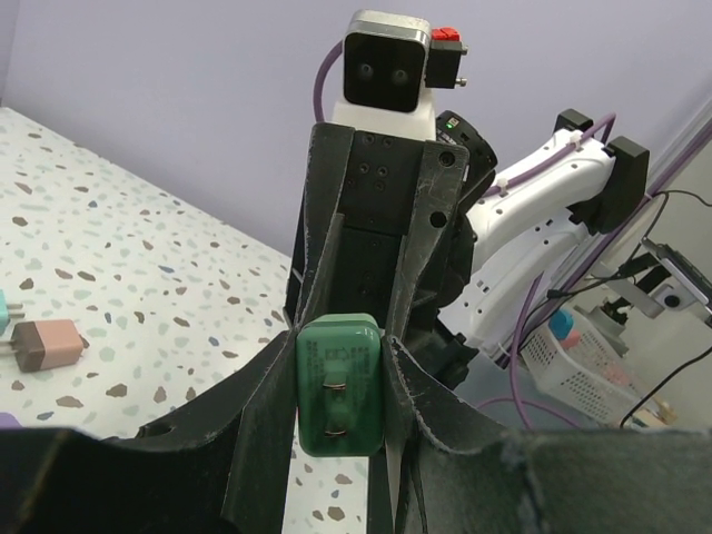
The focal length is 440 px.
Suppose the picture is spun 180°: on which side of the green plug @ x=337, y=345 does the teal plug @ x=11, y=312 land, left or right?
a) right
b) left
a)
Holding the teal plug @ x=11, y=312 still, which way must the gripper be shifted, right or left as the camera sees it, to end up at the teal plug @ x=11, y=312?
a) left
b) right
a)
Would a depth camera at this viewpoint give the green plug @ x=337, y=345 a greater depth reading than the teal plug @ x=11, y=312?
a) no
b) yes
a)
